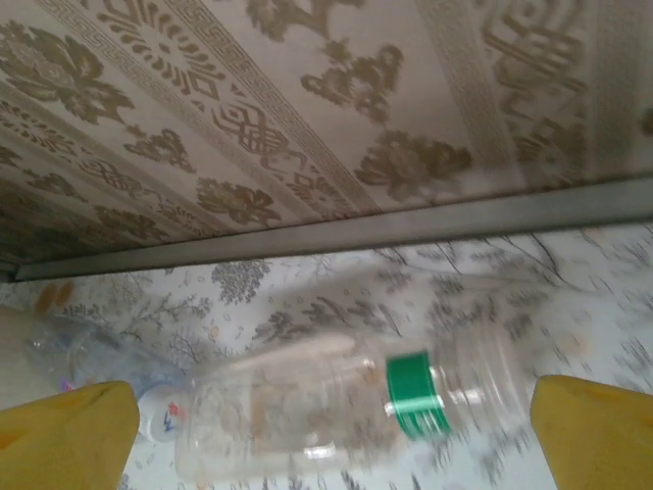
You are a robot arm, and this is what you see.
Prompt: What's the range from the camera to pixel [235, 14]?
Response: ~156 mm

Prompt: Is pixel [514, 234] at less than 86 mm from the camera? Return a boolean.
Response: False

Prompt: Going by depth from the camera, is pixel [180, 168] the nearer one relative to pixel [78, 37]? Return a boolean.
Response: False

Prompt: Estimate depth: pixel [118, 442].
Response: ~86 mm

